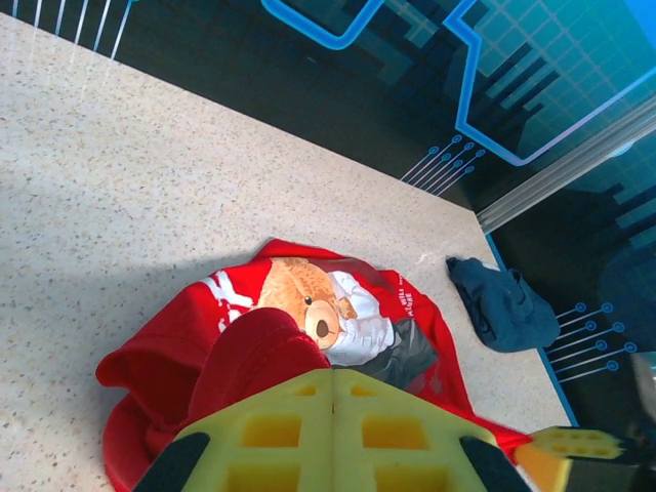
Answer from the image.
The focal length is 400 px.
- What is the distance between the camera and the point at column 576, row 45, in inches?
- 22.7 in
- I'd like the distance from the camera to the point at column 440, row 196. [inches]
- 32.5 in
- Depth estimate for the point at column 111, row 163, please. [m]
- 0.389 m
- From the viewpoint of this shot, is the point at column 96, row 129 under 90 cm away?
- yes
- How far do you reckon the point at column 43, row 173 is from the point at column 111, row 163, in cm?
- 6.1 cm
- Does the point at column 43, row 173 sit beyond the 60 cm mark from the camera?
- no
